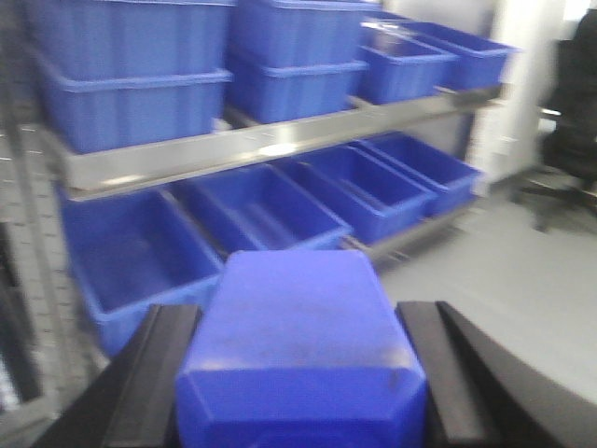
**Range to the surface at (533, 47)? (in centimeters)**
290.3

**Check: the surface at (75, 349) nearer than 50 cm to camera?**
No.

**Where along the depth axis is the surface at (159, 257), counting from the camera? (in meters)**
1.540

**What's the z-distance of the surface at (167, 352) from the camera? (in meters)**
0.091

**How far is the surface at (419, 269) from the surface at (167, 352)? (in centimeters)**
240.3

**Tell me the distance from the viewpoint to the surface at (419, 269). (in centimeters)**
238.8

